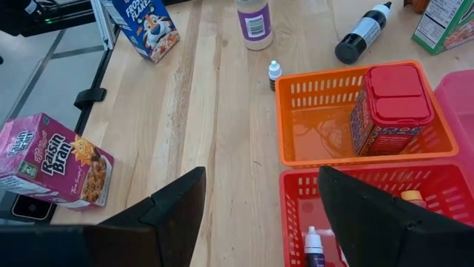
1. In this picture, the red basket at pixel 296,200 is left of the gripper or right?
Right.
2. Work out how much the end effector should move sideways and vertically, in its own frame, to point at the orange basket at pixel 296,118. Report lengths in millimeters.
64 millimeters to the right, then 34 millimeters down.
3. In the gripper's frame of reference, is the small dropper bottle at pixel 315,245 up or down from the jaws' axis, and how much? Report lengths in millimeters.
124 millimeters down.
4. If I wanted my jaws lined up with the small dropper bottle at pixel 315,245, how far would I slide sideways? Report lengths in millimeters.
62 millimeters to the right.
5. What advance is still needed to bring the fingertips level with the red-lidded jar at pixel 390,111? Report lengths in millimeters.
103 millimeters.
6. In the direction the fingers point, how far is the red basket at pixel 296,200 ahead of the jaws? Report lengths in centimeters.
12.6 centimeters.
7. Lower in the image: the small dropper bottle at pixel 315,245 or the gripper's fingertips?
The small dropper bottle at pixel 315,245.
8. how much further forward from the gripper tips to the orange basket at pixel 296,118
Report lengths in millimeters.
207 millimeters.
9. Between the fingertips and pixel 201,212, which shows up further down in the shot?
Pixel 201,212.
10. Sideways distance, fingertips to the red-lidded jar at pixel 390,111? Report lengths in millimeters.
119 millimeters to the right.
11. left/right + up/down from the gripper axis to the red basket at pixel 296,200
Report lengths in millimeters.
52 millimeters to the right, then 104 millimeters down.
